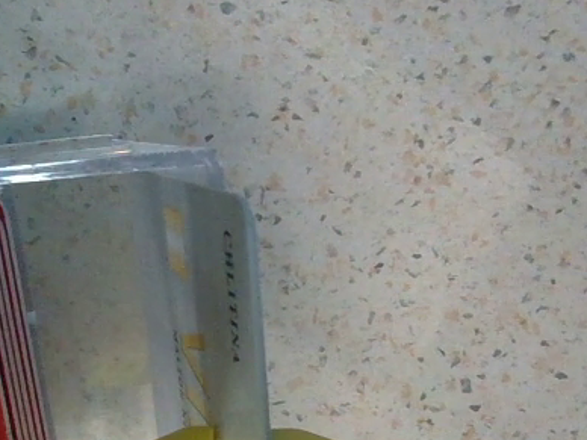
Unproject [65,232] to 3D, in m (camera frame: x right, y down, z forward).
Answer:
(-0.058, 0.003, 0.147)

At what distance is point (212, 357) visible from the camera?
0.299 feet

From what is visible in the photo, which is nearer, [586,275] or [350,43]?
[350,43]

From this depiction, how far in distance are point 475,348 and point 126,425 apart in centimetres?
10.0

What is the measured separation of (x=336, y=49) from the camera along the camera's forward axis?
0.15m

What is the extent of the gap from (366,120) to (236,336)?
0.284 ft

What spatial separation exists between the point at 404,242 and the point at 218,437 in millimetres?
86

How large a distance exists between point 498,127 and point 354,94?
40 mm

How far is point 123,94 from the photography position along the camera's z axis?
144 millimetres

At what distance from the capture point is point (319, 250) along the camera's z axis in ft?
0.52

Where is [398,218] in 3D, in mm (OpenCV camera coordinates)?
(28, 0, 161)

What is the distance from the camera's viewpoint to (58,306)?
149 millimetres

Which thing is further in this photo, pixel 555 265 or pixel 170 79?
pixel 555 265

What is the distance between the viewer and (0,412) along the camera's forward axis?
9.2 cm

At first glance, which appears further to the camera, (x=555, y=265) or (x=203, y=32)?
(x=555, y=265)

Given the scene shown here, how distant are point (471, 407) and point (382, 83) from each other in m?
0.10

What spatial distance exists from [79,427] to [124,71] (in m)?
0.10

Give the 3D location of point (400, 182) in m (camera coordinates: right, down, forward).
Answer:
(0.028, -0.010, 0.160)

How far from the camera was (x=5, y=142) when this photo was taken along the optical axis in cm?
14.1

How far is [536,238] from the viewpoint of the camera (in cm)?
16.9

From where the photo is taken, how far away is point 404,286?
0.17 metres
